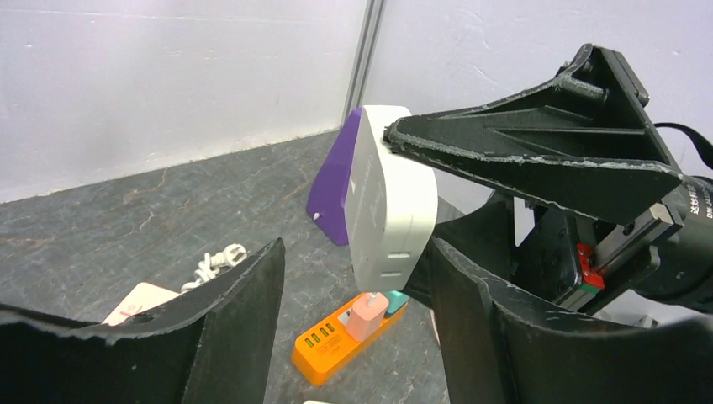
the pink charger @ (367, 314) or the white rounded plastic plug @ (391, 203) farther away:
The pink charger.
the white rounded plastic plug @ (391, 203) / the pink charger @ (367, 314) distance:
0.309 m.
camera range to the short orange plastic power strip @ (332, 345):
0.400 m.
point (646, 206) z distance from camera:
0.105 m.
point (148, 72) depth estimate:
0.552 m.
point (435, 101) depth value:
0.761 m.
